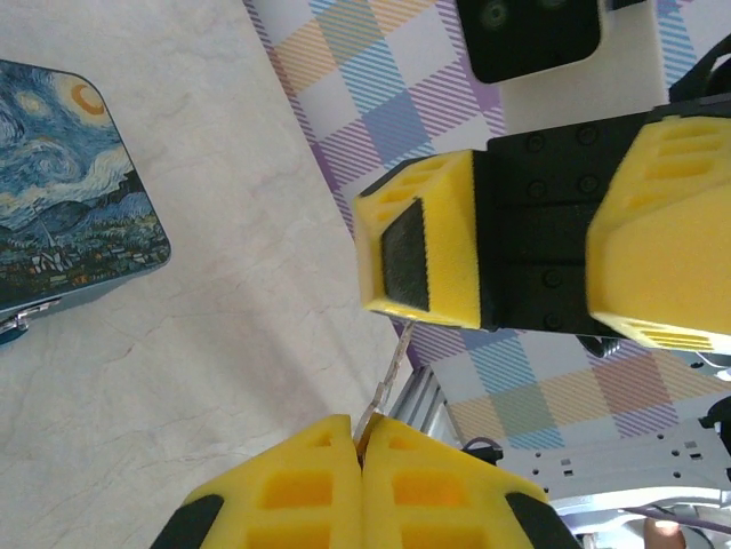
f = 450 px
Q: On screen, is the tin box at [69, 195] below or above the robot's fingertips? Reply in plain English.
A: The tin box at [69, 195] appears above the robot's fingertips in the image.
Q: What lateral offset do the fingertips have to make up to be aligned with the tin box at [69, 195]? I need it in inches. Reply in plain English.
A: The lateral move that lines the hand up with the tin box at [69, 195] is 6.2 inches left.
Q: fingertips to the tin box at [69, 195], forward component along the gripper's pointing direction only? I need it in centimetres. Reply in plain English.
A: Depth-wise, along the approach, the tin box at [69, 195] lies in front of the fingers by 16.7 centimetres.
